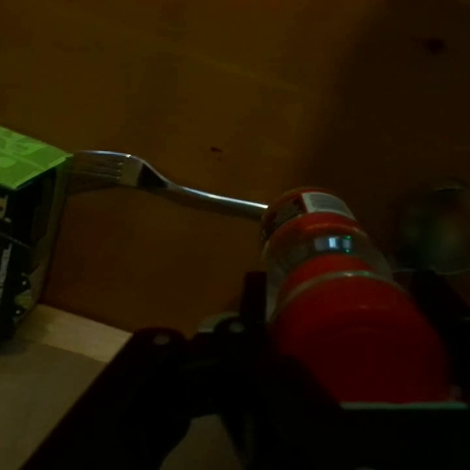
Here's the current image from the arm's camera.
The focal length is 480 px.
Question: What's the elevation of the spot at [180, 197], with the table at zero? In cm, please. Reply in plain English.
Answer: It's 0.0 cm up.

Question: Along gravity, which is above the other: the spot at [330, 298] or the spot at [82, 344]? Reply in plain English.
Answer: The spot at [330, 298] is higher.

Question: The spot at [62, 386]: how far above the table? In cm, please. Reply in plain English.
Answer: It's 7.8 cm up.

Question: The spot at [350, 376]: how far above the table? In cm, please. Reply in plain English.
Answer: Its height is 23.1 cm.

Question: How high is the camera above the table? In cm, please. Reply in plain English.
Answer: The camera is at 33.4 cm.

